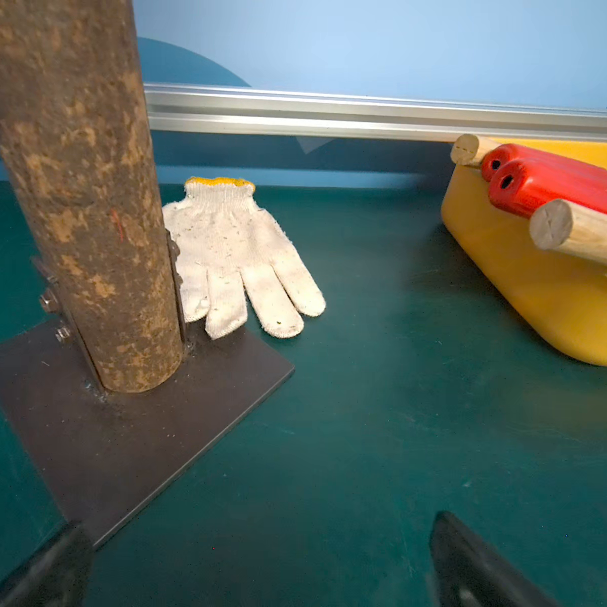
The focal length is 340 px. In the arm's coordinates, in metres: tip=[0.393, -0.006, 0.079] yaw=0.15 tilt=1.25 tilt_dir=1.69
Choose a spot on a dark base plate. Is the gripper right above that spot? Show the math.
Dark base plate: pixel (110, 445)
Going straight down, the gripper lands at: (243, 578)
Gap right in the image: about -0.069 m
Gap up in the image: about 0.052 m
Image right, in the arm's axes = (cos(yaw), sin(yaw)) = (cos(0.15), sin(0.15)) = (0.989, 0.149)
Image up, in the arm's axes = (-sin(yaw), cos(yaw)) = (-0.149, 0.989)
Move = gap right * image right + gap up * image up = -0.069 * (0.989, 0.149) + 0.052 * (-0.149, 0.989) = (-0.076, 0.041) m
Target = tip + move = (0.393, -0.006) + (-0.076, 0.041) = (0.317, 0.035) m
Distance to move = sqrt((-0.076)^2 + 0.041^2) = 0.086 m
Lined up (within 0.02 m)? 0.086 >= 0.02, so no
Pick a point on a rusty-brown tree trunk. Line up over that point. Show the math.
Rusty-brown tree trunk: pixel (52, 55)
Going straight down, the gripper lands at: (243, 578)
Gap right in the image: about -0.062 m
Gap up in the image: about 0.081 m
Image right, in the arm's axes = (cos(yaw), sin(yaw)) = (cos(0.15), sin(0.15)) = (0.989, 0.149)
Image up, in the arm's axes = (-sin(yaw), cos(yaw)) = (-0.149, 0.989)
Move = gap right * image right + gap up * image up = -0.062 * (0.989, 0.149) + 0.081 * (-0.149, 0.989) = (-0.073, 0.071) m
Target = tip + move = (0.393, -0.006) + (-0.073, 0.071) = (0.320, 0.065) m
Distance to move = sqrt((-0.073)^2 + 0.071^2) = 0.102 m
Lined up already (within 0.02 m)? 0.102 >= 0.02, so no
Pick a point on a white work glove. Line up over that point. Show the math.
White work glove: pixel (238, 251)
Going straight down, the gripper lands at: (243, 578)
Gap right in the image: about -0.009 m
Gap up in the image: about 0.213 m
Image right, in the arm's axes = (cos(yaw), sin(yaw)) = (cos(0.15), sin(0.15)) = (0.989, 0.149)
Image up, in the arm's axes = (-sin(yaw), cos(yaw)) = (-0.149, 0.989)
Move = gap right * image right + gap up * image up = -0.009 * (0.989, 0.149) + 0.213 * (-0.149, 0.989) = (-0.041, 0.209) m
Target = tip + move = (0.393, -0.006) + (-0.041, 0.209) = (0.352, 0.203) m
Distance to move = sqrt((-0.041)^2 + 0.209^2) = 0.213 m
Lined up already (within 0.02 m)? 0.213 >= 0.02, so no
